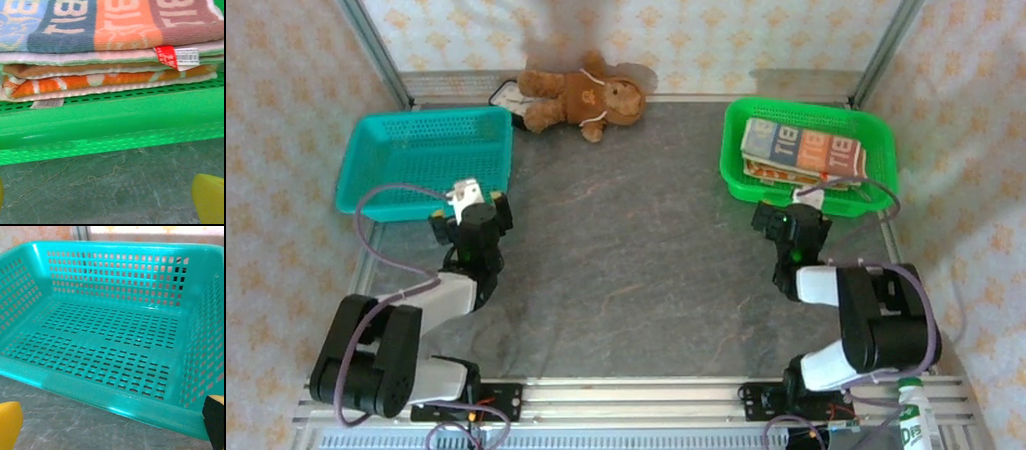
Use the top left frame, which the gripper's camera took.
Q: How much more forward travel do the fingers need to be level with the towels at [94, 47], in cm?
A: 11.4 cm
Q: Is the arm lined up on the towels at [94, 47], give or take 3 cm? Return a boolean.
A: False
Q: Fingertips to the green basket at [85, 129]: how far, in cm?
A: 3.5 cm
